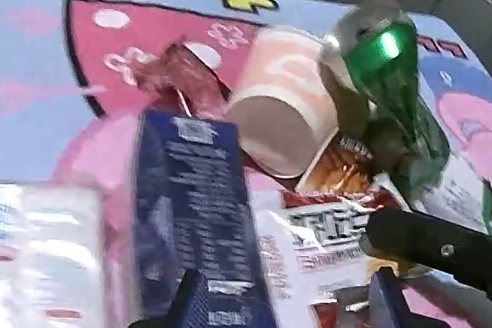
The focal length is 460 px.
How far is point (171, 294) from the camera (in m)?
0.137
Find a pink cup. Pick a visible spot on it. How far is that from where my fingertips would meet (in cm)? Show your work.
Where the fingertips would meet: at (285, 281), depth ≈ 13.1 cm
Pink cup: at (283, 111), depth ≈ 23.4 cm
Forward = object depth - fingertip depth = 23.4 - 13.1 = 10.3 cm
Right of the fingertips ≈ -0.1 cm
Down from the fingertips ≈ -6.0 cm
Straight-line distance = √(forward² + right² + down²) = √(10.3² + (-0.1)² + (-6.0)²) = 11.9 cm
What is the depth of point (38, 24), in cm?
27.5
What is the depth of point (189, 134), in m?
0.184
